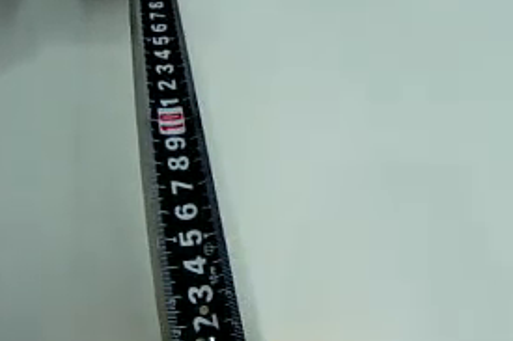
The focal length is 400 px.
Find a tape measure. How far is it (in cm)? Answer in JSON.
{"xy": [200, 310], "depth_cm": 12.1}
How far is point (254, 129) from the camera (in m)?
0.17
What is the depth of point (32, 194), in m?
0.16
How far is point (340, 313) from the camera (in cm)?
13.1
